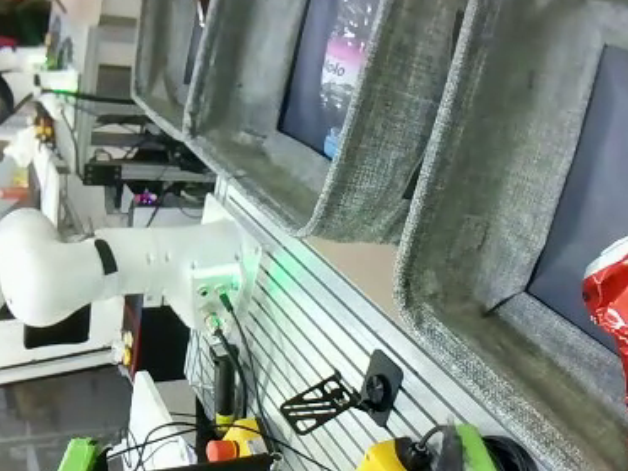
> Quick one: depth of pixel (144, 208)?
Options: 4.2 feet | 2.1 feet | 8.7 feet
8.7 feet
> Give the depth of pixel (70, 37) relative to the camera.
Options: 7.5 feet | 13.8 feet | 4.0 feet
7.5 feet
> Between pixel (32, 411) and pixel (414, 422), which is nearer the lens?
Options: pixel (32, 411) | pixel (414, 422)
pixel (414, 422)
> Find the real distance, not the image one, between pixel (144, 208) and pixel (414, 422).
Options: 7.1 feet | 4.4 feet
7.1 feet
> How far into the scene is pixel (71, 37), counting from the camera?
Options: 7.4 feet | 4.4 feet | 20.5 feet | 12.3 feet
7.4 feet
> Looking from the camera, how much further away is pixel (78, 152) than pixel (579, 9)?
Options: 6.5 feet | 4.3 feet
6.5 feet
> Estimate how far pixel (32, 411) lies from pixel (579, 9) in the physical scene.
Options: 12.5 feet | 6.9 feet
12.5 feet
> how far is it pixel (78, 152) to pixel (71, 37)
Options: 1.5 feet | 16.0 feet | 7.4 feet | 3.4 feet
1.5 feet
